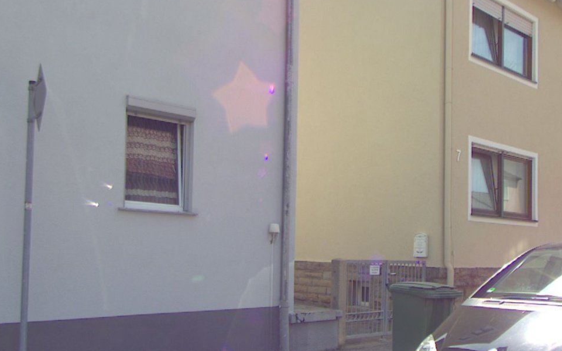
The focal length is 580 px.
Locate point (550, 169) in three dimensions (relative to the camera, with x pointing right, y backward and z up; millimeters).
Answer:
(5975, -13093, 110)

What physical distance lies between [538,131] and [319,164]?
479cm

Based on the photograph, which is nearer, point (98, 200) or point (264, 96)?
point (98, 200)

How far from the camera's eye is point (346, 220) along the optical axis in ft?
37.6

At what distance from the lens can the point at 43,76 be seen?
552cm

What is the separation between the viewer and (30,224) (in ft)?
17.7

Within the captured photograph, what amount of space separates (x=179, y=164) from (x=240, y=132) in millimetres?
939

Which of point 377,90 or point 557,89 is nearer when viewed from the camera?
point 377,90

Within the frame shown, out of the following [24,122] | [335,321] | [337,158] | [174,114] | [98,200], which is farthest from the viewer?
[337,158]

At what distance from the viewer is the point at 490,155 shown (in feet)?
39.6

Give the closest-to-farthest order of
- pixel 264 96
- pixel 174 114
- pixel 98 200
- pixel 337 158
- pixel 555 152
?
pixel 98 200, pixel 174 114, pixel 264 96, pixel 337 158, pixel 555 152

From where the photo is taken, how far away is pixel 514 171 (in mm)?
13433

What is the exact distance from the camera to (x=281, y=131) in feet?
25.0

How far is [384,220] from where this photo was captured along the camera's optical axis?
1077 centimetres

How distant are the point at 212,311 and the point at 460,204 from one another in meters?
5.61

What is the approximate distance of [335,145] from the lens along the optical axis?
39.1 feet

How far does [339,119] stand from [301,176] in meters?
1.52

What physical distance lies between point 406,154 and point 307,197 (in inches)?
103

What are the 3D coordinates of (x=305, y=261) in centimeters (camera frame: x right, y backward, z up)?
(52, -1214, -174)

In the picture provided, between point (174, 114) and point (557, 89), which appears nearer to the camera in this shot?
point (174, 114)

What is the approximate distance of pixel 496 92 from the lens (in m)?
11.6

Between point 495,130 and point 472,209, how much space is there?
1737 mm

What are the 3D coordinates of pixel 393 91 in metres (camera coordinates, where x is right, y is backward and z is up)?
(2.06, -10.94, 1.48)
